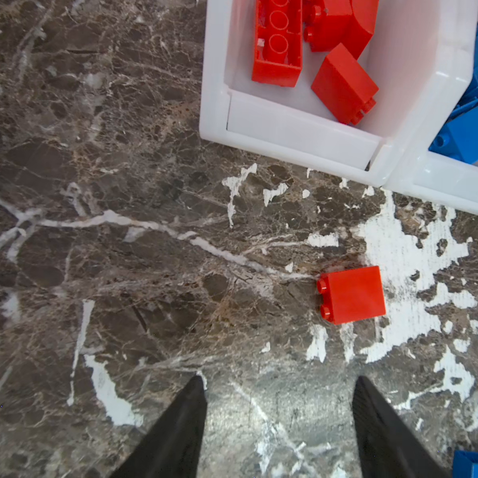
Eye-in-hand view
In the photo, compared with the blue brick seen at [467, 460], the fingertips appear higher.
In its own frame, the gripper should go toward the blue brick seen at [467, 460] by 0.136 m to the right and 0.129 m down.
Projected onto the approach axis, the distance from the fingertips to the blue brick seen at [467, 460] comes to 0.041 m.
